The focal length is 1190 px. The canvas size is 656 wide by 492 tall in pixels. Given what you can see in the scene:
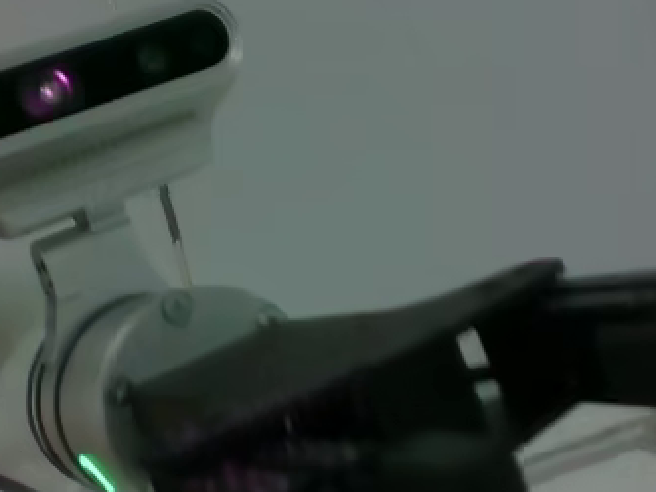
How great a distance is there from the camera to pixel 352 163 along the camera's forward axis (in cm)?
72.7

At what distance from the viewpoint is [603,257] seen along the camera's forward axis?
30.62 inches

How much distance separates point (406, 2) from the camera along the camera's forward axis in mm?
709

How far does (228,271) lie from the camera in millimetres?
728

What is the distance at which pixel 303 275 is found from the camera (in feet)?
2.423

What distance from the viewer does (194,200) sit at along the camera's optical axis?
71.0 centimetres

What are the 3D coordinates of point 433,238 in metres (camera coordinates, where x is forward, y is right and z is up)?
(0.751, 0.066, 0.005)

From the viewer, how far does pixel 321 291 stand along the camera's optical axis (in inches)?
29.28

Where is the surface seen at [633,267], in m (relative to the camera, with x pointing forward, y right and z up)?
(0.782, 0.194, -0.014)

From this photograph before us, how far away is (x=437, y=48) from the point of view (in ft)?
2.364

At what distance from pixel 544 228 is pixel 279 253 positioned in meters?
0.169

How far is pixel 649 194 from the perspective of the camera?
0.773 metres

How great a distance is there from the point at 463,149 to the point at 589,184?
0.087m

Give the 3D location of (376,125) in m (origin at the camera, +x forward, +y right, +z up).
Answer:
(0.724, 0.029, 0.072)
